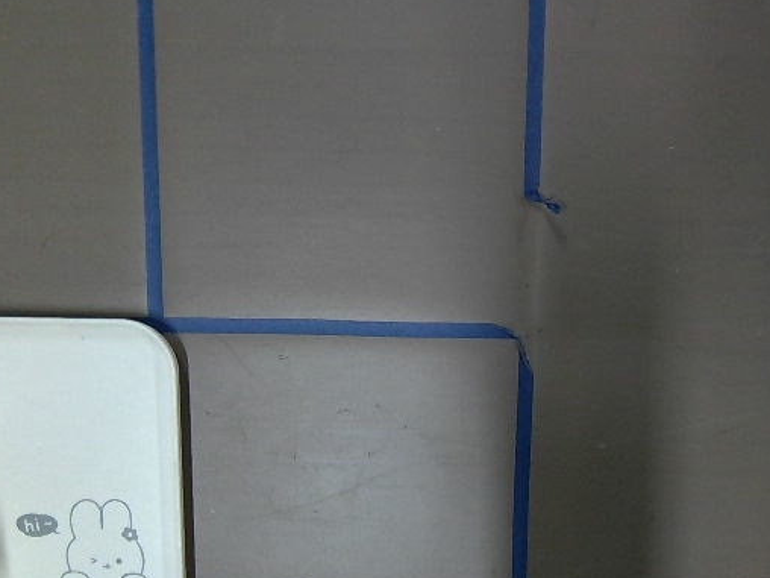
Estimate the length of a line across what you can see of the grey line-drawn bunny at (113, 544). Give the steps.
Real size ≈ 4.9 cm
Edges: (68, 543), (139, 545)
Size in the image = sqrt((139 - 68)^2 + (545 - 543)^2) = 71 px
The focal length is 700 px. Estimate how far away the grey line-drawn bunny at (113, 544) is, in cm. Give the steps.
Depth = focal length * real size / size in the image = 700 * 4.9 / 71 = 48.3 cm
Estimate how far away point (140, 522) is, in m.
0.473
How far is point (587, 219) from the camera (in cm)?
44.3
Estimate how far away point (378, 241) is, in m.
0.448
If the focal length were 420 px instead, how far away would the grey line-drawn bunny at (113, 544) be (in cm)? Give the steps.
Depth = focal length * real size / size in the image = 420 * 4.9 / 71 = 29.0 cm
